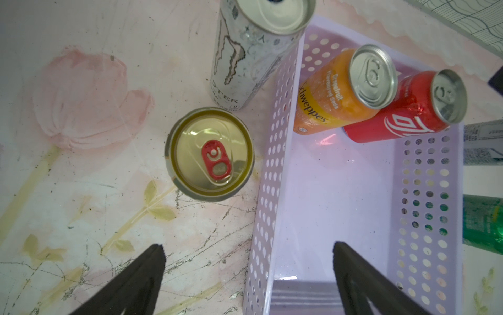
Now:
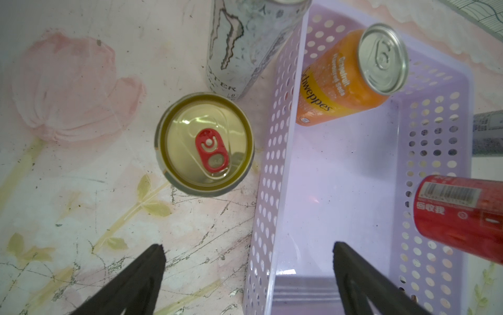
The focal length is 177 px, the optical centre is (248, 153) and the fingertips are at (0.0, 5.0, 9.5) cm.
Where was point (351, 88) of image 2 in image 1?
[344, 102]
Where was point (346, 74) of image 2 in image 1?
[339, 90]
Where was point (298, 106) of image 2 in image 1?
[295, 118]
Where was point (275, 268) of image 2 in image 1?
[274, 271]
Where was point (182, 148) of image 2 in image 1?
[189, 157]
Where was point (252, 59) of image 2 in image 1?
[252, 76]
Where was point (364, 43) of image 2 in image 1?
[355, 62]
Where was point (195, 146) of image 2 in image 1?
[201, 155]
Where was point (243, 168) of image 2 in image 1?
[244, 175]
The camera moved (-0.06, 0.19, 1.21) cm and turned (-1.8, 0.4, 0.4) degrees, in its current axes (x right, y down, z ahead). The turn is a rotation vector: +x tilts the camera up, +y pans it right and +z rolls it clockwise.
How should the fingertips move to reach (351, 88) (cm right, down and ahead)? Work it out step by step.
Same point in image 1: (344, 102)
Lens distortion: small
Corrected for the turn = (344, 102) rotated by (1.8, -0.4, -0.4) degrees = (343, 95)
Shift in x = 343 - 351 = -8 px, too small to triangulate
Depth by eye ≈ 14.5 cm
Right of the camera ≈ 8.5 cm
Down from the camera ≈ -5.0 cm
From the fingertips = (right, down, depth) - fingertips = (8.5, -5.0, 14.5) - (0.0, 5.0, 9.5) = (8.5, -10.0, 5.0) cm
Is that point where the fingertips would close? no
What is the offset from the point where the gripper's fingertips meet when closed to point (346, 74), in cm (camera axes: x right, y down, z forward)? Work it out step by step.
Same point in image 1: (339, 90)
Lens distortion: small
Corrected for the turn = (339, 90) rotated by (1.8, -0.4, -0.4) degrees = (338, 83)
Shift in y = 83 - 74 = 9 px, too small to triangulate
Depth by eye ≈ 14.3 cm
Right of the camera ≈ 8.0 cm
Down from the camera ≈ -6.0 cm
From the fingertips = (right, down, depth) - fingertips = (8.0, -6.0, 14.3) - (0.0, 5.0, 9.5) = (8.0, -11.0, 4.8) cm
Is that point where the fingertips would close? no
